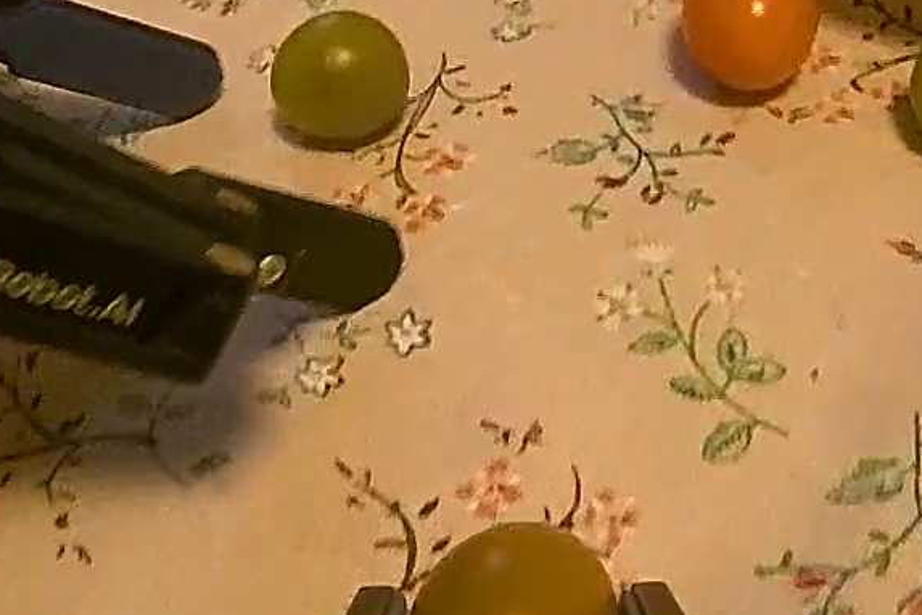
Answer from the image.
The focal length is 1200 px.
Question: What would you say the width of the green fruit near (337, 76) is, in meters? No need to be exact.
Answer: Best guess: 0.03 meters.

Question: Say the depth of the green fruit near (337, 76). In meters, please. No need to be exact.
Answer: That's 0.25 meters.

